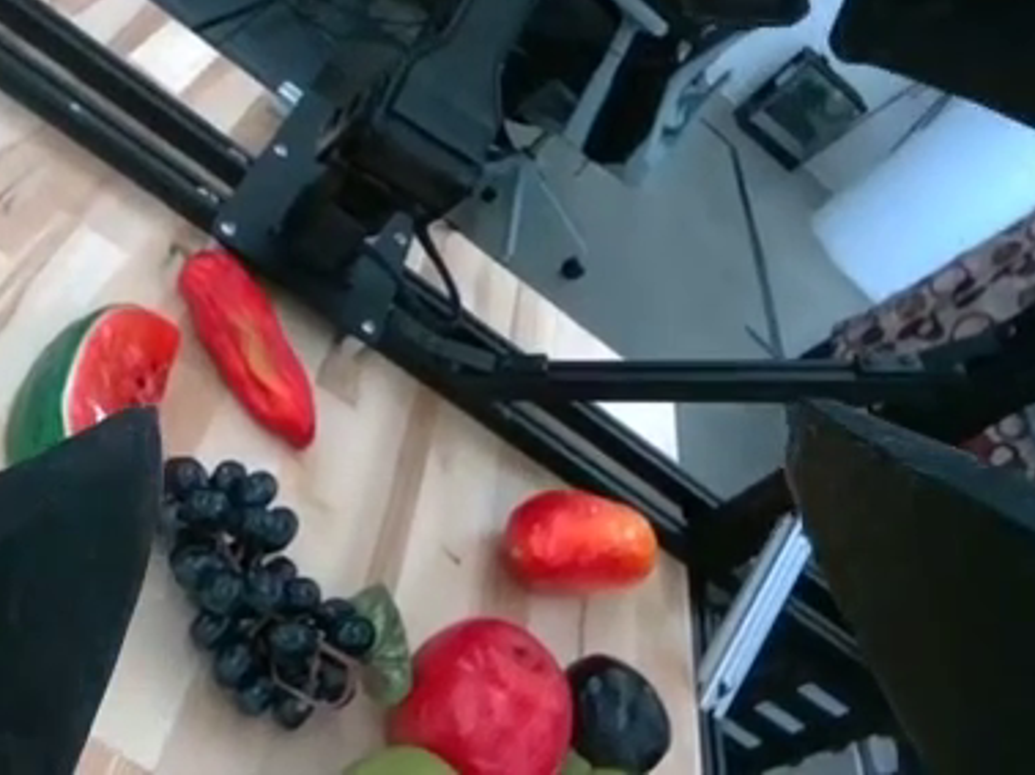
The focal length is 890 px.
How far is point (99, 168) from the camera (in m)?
0.540
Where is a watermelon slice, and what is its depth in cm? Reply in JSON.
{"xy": [97, 376], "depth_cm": 40.1}
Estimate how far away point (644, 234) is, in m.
3.219
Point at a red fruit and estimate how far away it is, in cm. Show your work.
Pixel: (486, 710)
Edge pixels: (409, 696), (570, 696)
Span in the image = 570 - 409 = 161 px
Actual span ≈ 7.4 cm
Depth = focal length × actual span / span in the image = 890 × 7.4 / 161 = 40.9 cm
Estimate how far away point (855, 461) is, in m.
0.093
